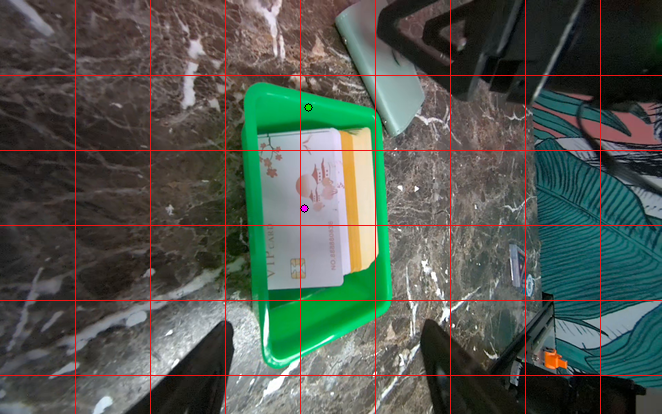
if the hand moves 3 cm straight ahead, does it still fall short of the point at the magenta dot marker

Yes.

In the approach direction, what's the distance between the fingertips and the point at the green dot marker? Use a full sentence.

In the gripper's forward direction, the gap from the tips to the point at the green dot marker measures 8.1 cm.

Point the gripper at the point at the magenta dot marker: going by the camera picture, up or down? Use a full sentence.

Seen from the hand camera, aiming at the point at the magenta dot marker calls for a shift up.

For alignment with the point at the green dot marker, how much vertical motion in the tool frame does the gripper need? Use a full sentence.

The gripper's vertical error to the point at the green dot marker, expressed in its own frame, is 7.2 cm up.

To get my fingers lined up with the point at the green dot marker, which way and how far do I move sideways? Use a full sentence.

The left-right offset of the point at the green dot marker with respect to the end effector is 0.7 cm to the left.

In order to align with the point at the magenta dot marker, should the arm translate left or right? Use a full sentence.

To bring the tool in line with the point at the magenta dot marker, nudge it left.

